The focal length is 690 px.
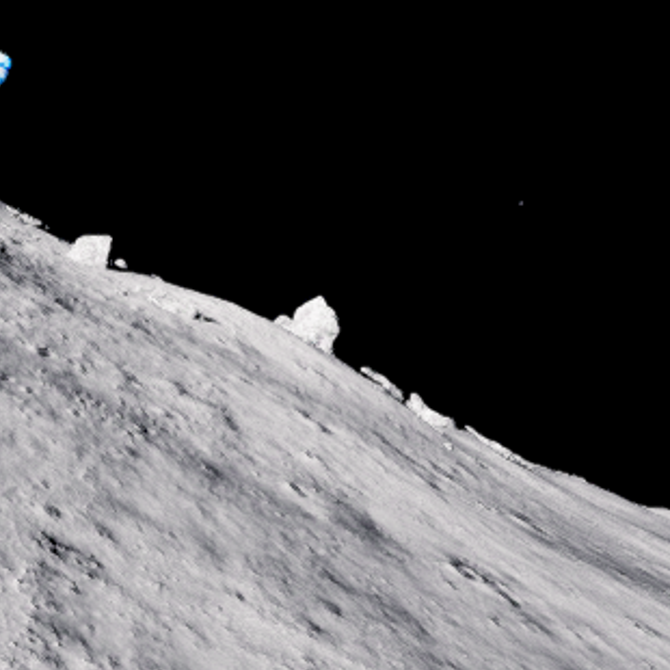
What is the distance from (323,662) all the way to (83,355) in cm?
1434

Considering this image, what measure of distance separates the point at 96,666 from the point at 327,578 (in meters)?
5.91

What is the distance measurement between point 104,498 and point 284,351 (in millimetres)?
26499

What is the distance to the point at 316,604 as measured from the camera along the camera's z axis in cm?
1182

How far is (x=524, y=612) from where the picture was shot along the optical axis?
15822 millimetres

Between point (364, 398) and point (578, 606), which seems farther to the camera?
point (364, 398)

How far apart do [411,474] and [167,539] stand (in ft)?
50.7

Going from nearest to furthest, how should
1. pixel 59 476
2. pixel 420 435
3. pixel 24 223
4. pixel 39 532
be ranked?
1. pixel 39 532
2. pixel 59 476
3. pixel 420 435
4. pixel 24 223

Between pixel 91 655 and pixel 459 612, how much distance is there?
27.7 ft

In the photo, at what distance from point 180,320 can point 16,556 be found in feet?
90.0

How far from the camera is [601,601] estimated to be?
19.7 metres

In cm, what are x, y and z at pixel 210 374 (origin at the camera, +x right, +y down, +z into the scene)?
(-499, 170, 2735)

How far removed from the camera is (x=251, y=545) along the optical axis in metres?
13.1

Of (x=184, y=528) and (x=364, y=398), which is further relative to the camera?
(x=364, y=398)

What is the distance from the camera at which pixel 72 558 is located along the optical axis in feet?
32.6

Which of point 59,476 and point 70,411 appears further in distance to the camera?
point 70,411

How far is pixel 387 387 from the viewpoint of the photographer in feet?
135

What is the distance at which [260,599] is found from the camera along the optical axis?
11.1 m

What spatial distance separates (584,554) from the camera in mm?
25707

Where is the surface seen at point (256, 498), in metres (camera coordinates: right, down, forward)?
(-1.84, 3.82, 15.75)

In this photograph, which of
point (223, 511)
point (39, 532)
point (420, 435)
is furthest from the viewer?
point (420, 435)

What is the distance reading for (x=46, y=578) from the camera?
916 centimetres

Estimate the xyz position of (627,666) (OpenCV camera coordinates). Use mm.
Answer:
(6457, 7401, 15209)
